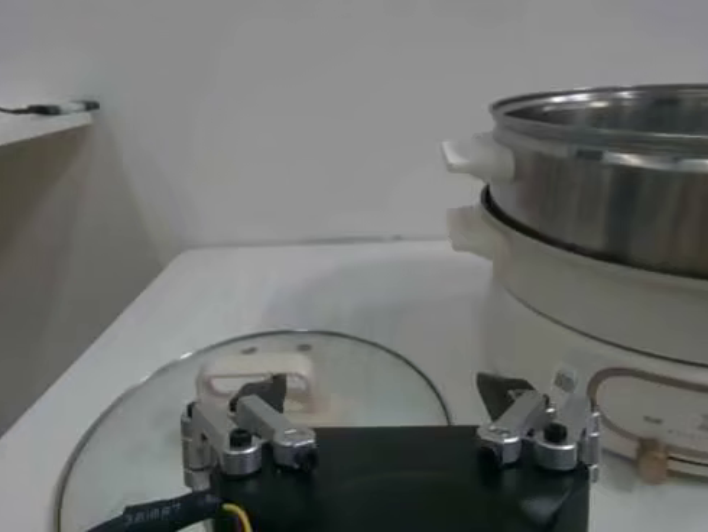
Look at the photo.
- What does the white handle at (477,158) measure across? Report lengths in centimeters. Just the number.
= 4
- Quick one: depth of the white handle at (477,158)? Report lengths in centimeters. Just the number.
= 33
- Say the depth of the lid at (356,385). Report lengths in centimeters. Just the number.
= 41
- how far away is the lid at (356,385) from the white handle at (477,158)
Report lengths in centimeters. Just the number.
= 21
